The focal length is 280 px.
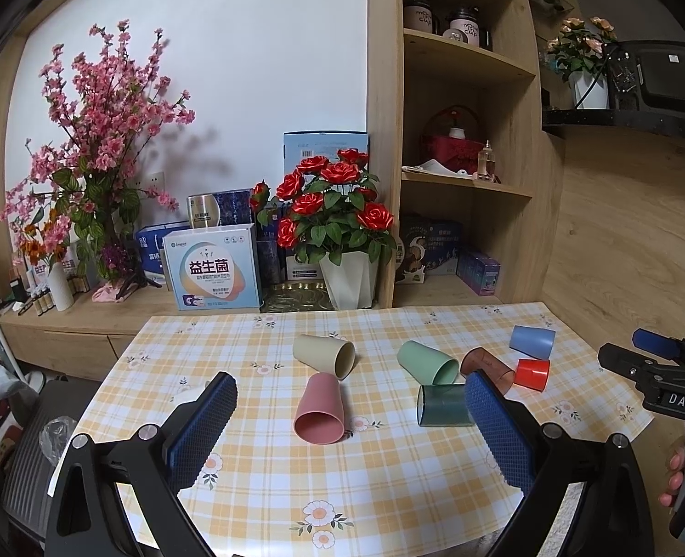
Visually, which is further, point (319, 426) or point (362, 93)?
point (362, 93)

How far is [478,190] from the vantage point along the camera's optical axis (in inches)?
36.71

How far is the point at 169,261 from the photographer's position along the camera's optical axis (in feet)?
2.323

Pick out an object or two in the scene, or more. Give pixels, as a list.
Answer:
- pink cup (319, 411)

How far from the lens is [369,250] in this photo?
61.7 cm

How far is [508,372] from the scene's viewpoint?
0.404 meters

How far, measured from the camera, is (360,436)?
37.7cm

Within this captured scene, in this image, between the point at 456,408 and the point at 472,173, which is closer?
the point at 456,408

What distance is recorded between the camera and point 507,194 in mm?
765

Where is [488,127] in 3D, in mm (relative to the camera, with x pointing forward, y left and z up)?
(799, -507, 538)

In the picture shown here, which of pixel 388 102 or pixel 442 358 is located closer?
pixel 442 358

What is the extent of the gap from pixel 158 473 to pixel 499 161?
102.1cm

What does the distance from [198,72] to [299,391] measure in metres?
1.097

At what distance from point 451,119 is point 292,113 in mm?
541

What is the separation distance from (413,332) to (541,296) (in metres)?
0.517

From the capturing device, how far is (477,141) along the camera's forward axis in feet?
2.767

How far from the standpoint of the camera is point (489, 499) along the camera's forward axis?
25.0 centimetres

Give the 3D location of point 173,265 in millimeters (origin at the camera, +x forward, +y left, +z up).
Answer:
(715, 488, 43)
